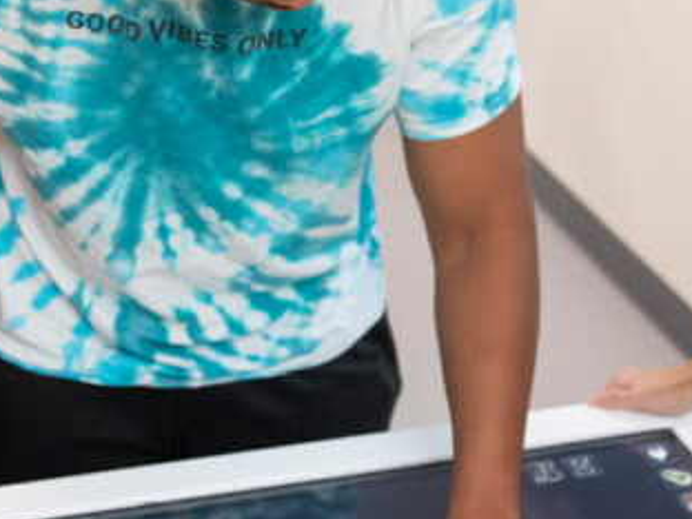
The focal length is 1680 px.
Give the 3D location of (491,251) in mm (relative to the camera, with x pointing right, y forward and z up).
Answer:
(109, 1275, 6)

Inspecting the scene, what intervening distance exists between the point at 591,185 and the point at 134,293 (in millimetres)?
2110

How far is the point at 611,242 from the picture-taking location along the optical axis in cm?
325

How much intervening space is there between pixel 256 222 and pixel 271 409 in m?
0.20

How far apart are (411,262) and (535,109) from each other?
1.73ft

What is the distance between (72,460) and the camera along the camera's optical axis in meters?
1.38

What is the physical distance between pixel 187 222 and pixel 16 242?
0.15 meters

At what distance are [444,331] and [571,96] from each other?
2.06 metres

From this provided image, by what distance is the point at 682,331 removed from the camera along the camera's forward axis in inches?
118

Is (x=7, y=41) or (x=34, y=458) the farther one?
(x=34, y=458)

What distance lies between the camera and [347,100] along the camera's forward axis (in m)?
1.19

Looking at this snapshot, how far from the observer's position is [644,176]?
3068 millimetres

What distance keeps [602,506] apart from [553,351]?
1620 mm

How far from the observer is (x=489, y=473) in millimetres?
1247

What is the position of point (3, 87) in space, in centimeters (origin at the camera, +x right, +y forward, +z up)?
(-24, 118, 12)

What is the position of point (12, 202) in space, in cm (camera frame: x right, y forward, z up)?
(-26, 129, 4)

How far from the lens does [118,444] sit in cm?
138

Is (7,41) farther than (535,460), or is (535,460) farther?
(535,460)

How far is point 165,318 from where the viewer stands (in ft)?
4.25

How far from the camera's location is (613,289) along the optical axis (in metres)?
3.15
